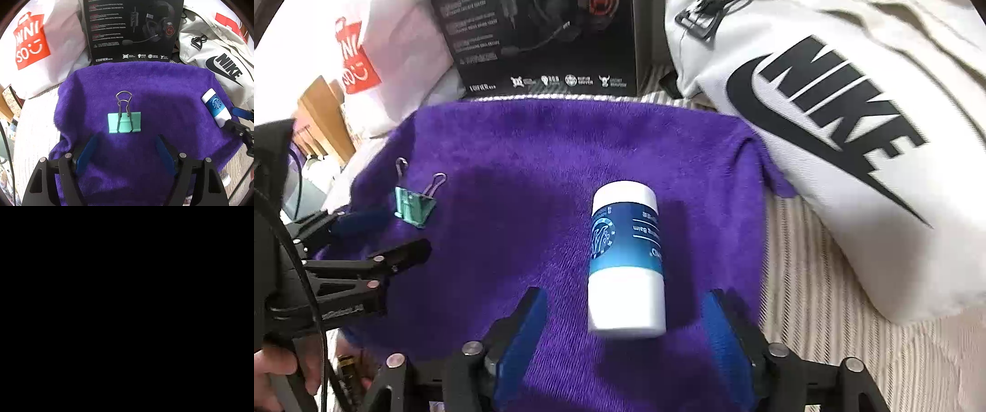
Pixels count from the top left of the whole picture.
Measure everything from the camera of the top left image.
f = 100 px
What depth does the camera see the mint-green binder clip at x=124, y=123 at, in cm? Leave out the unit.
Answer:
12.1
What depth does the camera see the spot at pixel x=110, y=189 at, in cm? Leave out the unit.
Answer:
8.8
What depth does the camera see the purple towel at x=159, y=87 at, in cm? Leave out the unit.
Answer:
17.2
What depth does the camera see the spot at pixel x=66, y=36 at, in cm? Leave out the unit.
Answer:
11.0
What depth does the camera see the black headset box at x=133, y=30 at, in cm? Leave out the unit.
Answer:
15.2
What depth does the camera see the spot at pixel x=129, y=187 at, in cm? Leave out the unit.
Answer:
9.0
